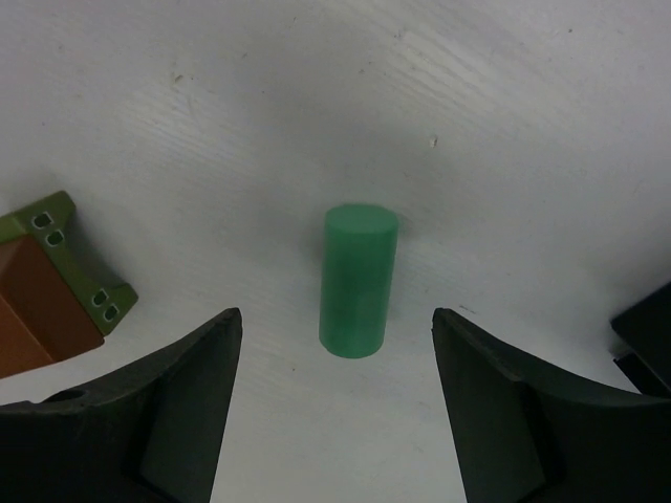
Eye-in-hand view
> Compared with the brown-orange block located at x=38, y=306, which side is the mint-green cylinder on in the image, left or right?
Right
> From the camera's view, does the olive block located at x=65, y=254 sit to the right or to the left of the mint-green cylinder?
Left
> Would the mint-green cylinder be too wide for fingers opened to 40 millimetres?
No
